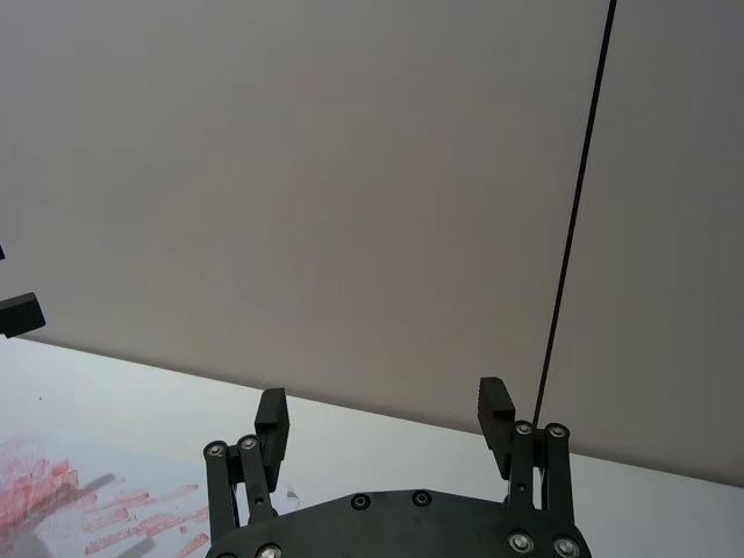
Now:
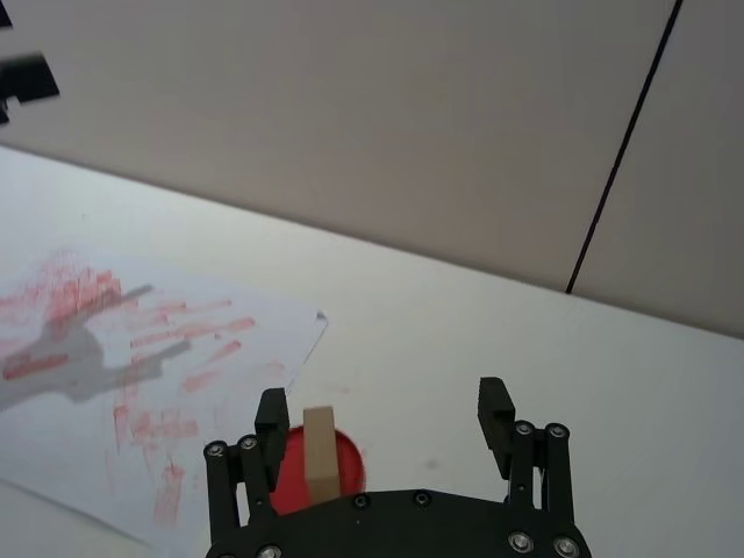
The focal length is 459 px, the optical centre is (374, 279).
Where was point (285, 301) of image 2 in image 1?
hidden
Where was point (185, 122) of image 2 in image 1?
[154, 299]
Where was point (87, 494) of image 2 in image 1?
out of view
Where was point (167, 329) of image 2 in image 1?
[128, 526]
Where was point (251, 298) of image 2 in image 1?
hidden
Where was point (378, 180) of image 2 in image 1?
[340, 347]
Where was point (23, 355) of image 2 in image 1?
out of view
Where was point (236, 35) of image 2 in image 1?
[206, 226]
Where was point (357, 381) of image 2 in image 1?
out of view
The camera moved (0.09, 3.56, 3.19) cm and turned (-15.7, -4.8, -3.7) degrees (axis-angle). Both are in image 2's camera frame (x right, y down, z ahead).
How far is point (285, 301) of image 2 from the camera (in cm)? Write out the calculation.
Match in image 1: hidden, so can't triangulate
Depth ≈ 40.7 cm
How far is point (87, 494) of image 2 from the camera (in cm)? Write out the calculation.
Match in image 1: out of view, so can't triangulate
Depth ≈ 27.1 cm
